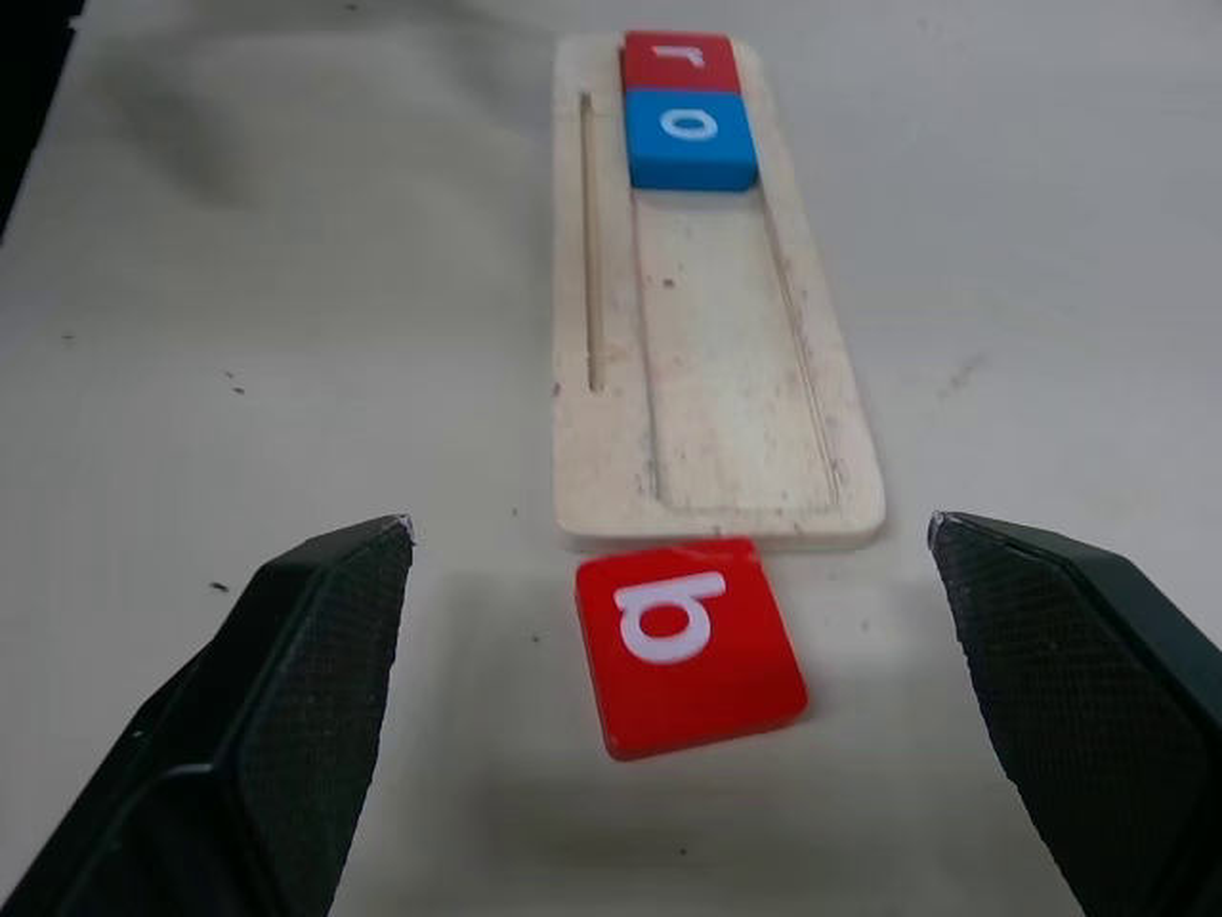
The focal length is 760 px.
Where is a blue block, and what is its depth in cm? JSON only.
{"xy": [690, 138], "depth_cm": 18.4}
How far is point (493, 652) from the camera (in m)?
0.119
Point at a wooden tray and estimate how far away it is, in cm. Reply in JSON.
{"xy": [707, 409], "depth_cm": 14.5}
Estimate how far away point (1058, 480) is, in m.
0.142
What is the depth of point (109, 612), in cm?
11.9
